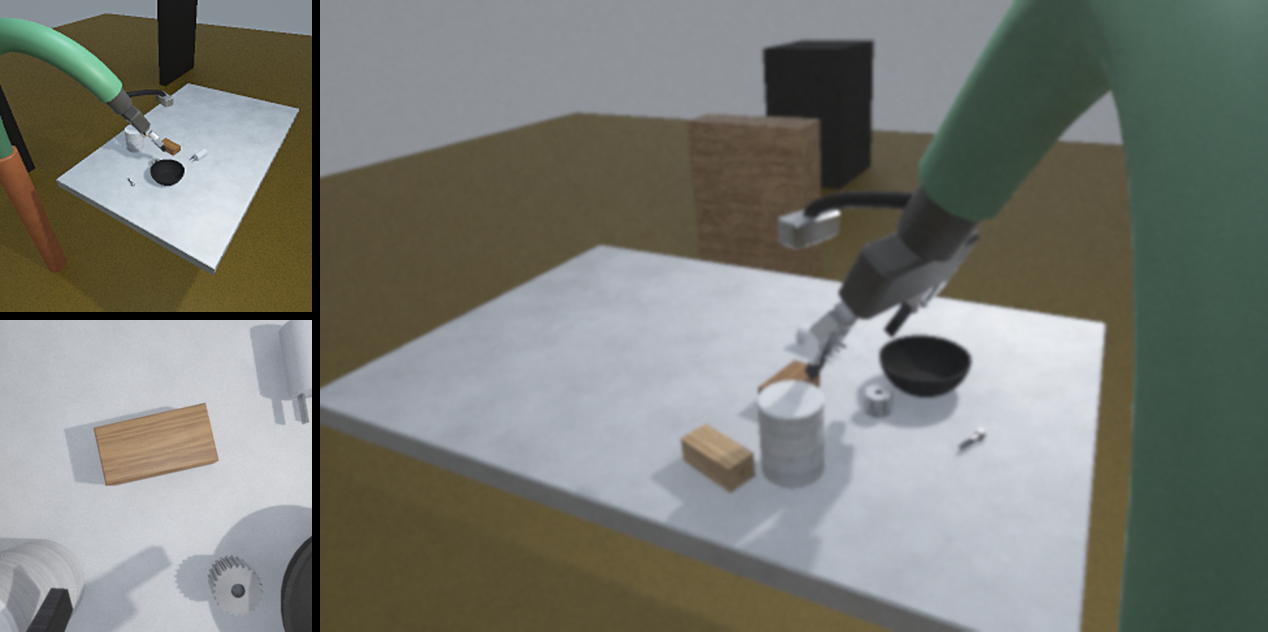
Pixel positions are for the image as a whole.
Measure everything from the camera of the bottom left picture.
estimated depth of the block located at (156, 444) = 15.5 cm
the gear located at (239, 593) camera range = 15.7 cm
depth excess of point (280, 406) over the charger located at (307, 362) = 2.3 cm
